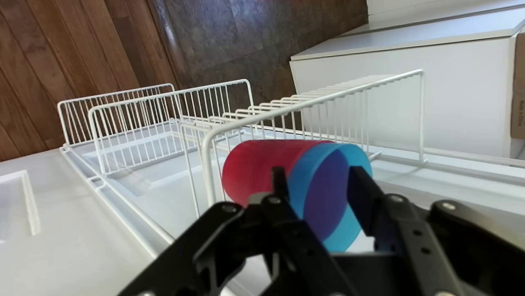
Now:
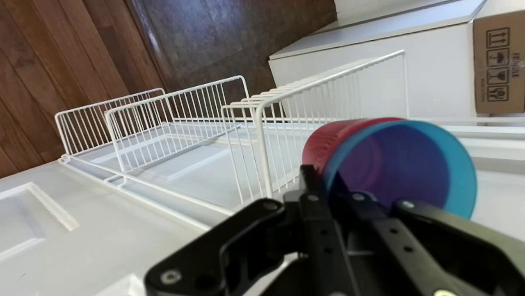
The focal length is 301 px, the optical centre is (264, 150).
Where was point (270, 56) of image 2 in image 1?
[292, 56]
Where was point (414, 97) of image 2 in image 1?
[442, 114]
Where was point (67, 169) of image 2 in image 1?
[63, 160]
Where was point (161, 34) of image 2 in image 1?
[178, 27]
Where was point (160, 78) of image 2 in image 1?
[173, 72]
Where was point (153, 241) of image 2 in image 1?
[101, 266]
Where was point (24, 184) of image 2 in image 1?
[18, 172]
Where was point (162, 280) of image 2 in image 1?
on the gripper
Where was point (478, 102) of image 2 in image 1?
[514, 127]
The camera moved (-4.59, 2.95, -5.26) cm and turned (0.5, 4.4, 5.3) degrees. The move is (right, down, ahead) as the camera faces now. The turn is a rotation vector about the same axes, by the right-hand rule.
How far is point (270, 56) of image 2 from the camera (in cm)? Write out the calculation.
Same point in image 1: (292, 56)
Lens distortion: small
Corrected for the turn = (292, 56) rotated by (-0.5, -4.4, -5.3) degrees = (260, 58)
Parallax in x = 260 - 270 = -10 px
Pixels from centre = 260 - 264 = -4 px
Depth = (focal length * move right - pixels from centre * move ahead) / parallax = (301 * (-4.59) - (-4) * (-5.26)) / (-10) = (-1381.59 - 21.04) / (-10) = -1402.63 / (-10) = 140.3 cm
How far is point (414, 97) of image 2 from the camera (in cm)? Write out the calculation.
Same point in image 1: (442, 114)
Lens distortion: small
Corrected for the turn = (442, 114) rotated by (-0.5, -4.4, -5.3) degrees = (408, 103)
Parallax in x = 408 - 414 = -6 px, too small to triangulate
Depth ≈ 100.6 cm
